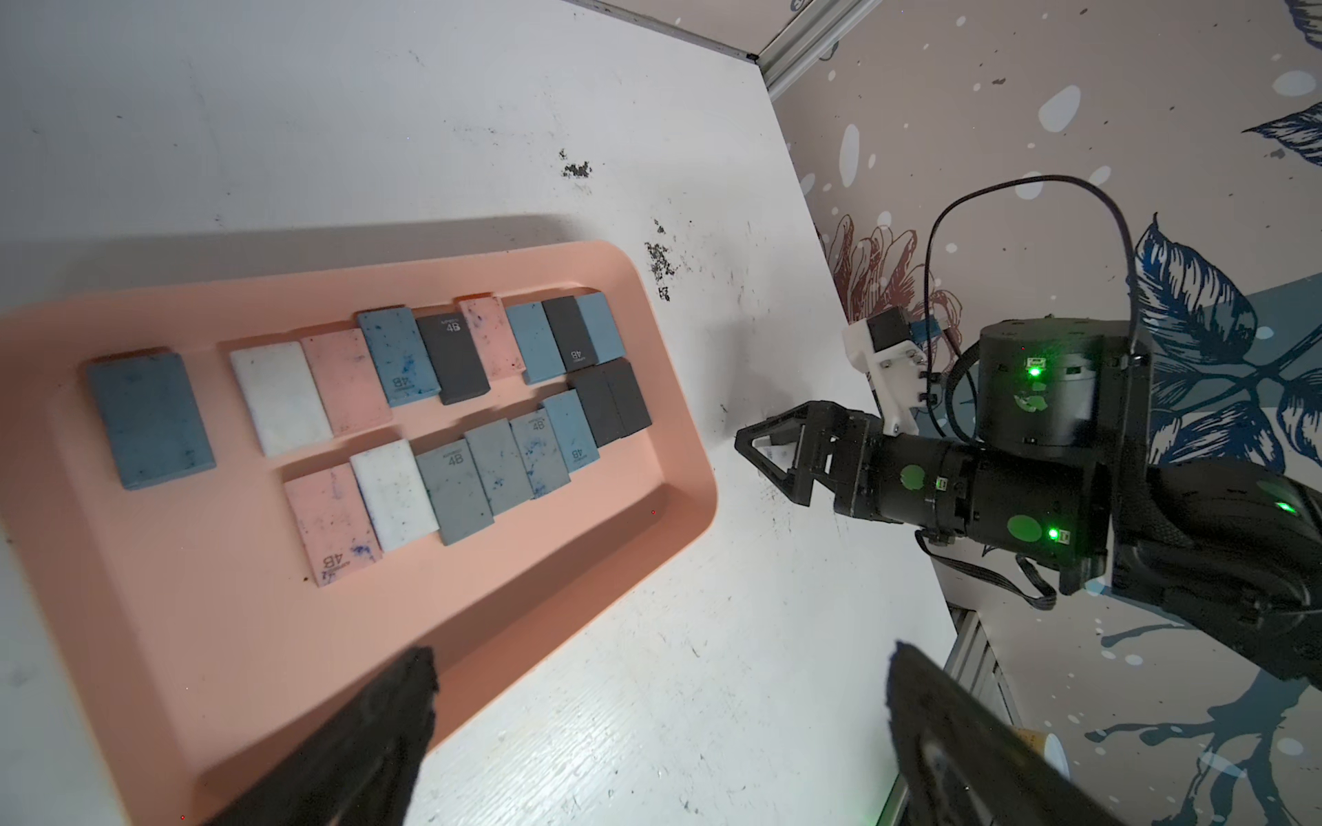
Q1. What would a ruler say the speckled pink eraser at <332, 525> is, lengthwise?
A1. The actual length of the speckled pink eraser at <332, 525> is close to 4.4 cm.

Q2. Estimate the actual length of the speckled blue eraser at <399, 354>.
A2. At its longest, the speckled blue eraser at <399, 354> measures roughly 4.7 cm.

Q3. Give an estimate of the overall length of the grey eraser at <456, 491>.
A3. The span of the grey eraser at <456, 491> along its longest direction is 4.4 cm.

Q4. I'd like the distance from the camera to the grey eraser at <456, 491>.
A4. The image puts the grey eraser at <456, 491> at a depth of 23.3 cm.

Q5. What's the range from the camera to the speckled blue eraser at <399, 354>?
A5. The estimated depth of the speckled blue eraser at <399, 354> from the camera is 23.2 cm.

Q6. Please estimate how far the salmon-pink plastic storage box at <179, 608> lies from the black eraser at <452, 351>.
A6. The distance from the salmon-pink plastic storage box to the black eraser at <452, 351> is 14.2 cm.

